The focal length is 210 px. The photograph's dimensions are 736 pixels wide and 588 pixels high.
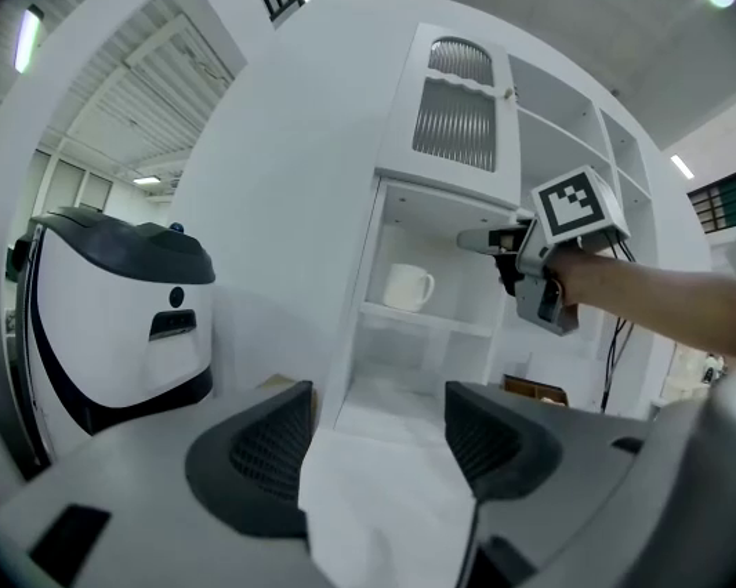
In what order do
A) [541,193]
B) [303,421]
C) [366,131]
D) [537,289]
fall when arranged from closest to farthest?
[303,421] < [541,193] < [537,289] < [366,131]

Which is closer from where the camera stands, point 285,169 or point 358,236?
point 358,236

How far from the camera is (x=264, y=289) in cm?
74.0

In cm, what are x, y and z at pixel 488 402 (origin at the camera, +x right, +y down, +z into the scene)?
(4.2, 3.9, 6.3)

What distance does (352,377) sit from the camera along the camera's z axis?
1.815 ft

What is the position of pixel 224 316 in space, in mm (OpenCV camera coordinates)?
(-583, 96, 757)

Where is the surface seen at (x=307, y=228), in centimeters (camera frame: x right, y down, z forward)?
(-22.3, -23.8, 72.5)

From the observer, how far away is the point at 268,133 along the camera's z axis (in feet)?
2.486

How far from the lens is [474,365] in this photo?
15.33 inches

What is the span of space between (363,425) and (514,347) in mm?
553

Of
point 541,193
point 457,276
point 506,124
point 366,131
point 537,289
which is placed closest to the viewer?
point 541,193

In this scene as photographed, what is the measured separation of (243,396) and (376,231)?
34.4 cm

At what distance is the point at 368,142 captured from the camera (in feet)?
2.305

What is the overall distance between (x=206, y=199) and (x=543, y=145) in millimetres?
1333

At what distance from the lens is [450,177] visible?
0.341m

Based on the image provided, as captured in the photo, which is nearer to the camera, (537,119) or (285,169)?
(537,119)

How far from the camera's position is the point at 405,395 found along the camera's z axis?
549 millimetres

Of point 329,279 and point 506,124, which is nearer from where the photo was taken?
point 506,124

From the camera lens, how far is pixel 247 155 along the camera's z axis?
2.516 ft

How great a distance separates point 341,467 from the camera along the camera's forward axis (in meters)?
0.270

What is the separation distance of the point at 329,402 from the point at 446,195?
1.480 feet

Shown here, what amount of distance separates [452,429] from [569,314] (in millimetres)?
224

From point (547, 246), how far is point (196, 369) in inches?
32.94
